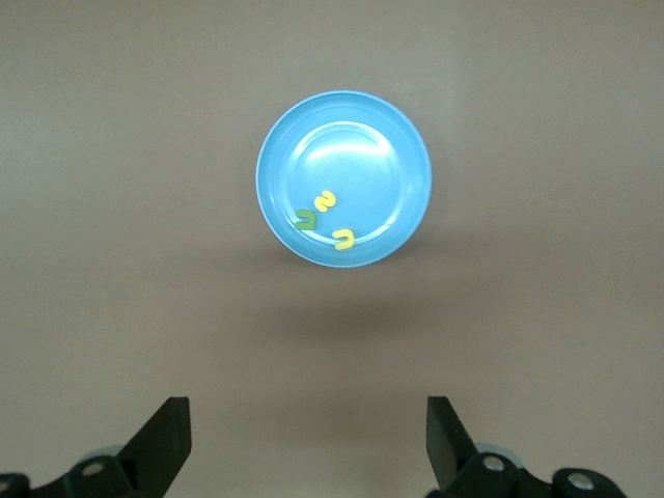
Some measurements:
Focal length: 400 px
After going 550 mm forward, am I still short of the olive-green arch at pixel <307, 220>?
No

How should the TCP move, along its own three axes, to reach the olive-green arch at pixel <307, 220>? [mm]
23 mm to the left, 74 mm up and 323 mm forward

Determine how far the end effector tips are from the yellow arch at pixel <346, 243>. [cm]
Approximately 32.4 cm

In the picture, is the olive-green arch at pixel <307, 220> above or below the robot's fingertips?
Above

